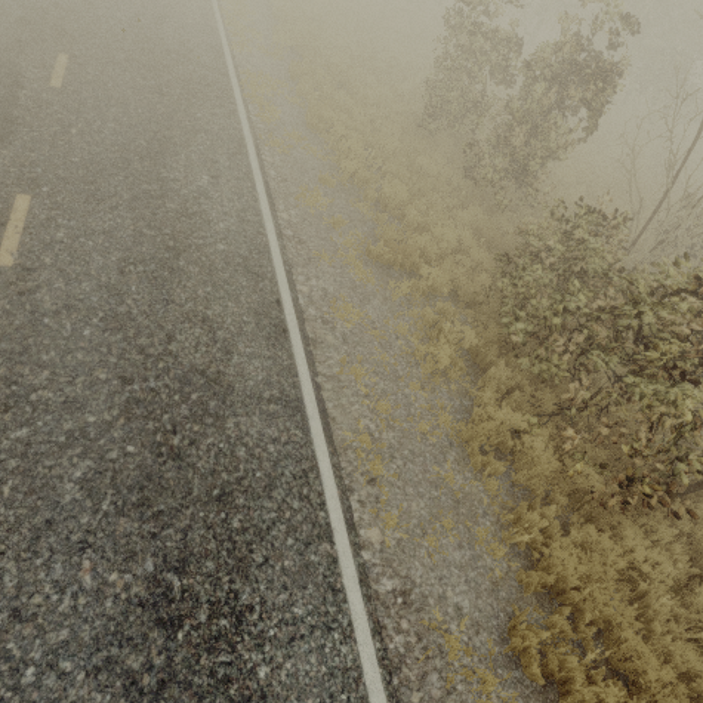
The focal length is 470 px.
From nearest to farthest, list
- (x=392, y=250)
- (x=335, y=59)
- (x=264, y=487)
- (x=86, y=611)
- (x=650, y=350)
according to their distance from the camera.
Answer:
(x=86, y=611)
(x=264, y=487)
(x=650, y=350)
(x=392, y=250)
(x=335, y=59)

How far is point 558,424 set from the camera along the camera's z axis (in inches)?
309

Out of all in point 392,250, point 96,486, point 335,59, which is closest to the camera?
point 96,486

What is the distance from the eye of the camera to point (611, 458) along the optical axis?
7767mm

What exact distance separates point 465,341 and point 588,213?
10.8 ft

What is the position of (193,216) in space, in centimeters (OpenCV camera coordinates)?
(-263, -227, 781)

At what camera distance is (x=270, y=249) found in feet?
26.4

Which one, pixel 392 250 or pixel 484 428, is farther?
pixel 392 250

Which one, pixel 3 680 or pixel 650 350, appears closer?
pixel 3 680

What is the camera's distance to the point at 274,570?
494 centimetres

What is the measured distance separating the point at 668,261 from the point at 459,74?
9.29 m

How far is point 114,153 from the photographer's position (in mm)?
8112

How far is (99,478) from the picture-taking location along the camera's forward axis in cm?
486

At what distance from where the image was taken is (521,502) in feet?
20.6

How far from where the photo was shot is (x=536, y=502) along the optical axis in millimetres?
6522

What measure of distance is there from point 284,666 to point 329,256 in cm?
623

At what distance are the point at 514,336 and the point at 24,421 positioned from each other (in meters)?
6.78

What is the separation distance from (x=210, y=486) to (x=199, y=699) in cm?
178

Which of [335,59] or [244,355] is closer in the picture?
[244,355]

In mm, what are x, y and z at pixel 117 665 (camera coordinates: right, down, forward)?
(-1861, 2484, 4075)

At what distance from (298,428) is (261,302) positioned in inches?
84.7

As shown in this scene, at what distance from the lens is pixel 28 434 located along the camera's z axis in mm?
4887

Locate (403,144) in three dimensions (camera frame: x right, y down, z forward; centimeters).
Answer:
(146, -585, 1282)
